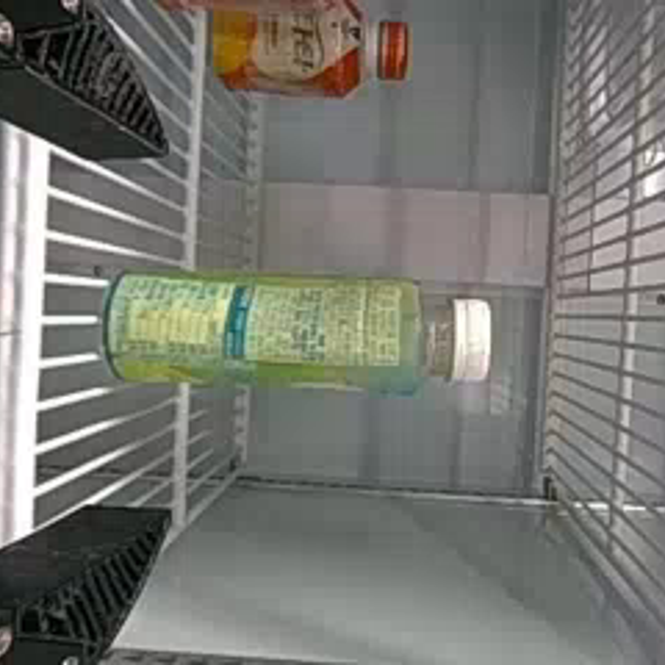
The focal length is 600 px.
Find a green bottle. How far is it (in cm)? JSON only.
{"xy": [347, 333], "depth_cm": 27.1}
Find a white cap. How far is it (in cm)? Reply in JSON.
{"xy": [472, 311], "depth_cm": 28.4}
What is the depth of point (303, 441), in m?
0.580
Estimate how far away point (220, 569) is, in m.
0.361
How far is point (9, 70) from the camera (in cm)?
12.9
